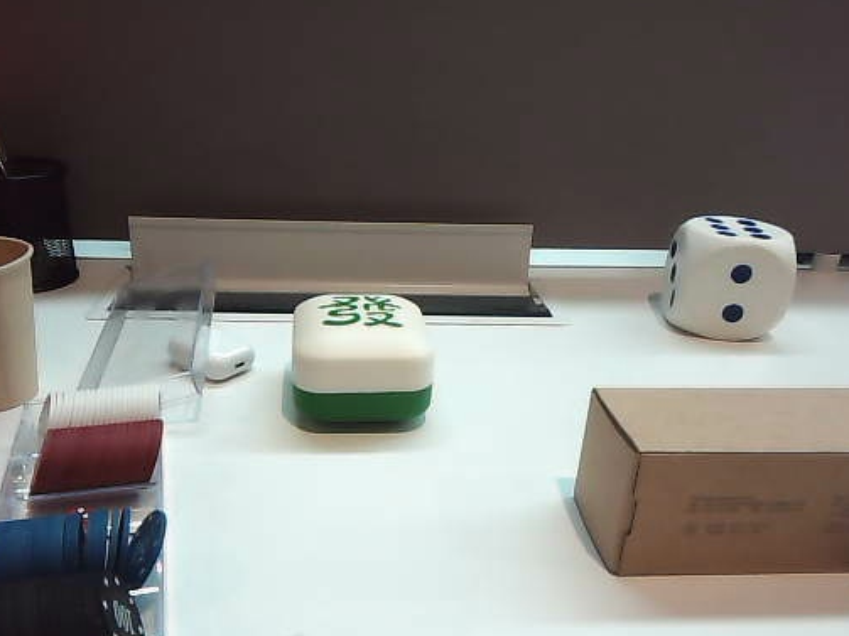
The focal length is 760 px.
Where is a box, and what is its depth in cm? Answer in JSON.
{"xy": [701, 481], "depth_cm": 34.0}
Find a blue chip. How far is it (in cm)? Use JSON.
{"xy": [146, 545], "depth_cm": 31.6}
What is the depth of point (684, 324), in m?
0.623
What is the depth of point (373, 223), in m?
0.701
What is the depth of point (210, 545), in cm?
37.1
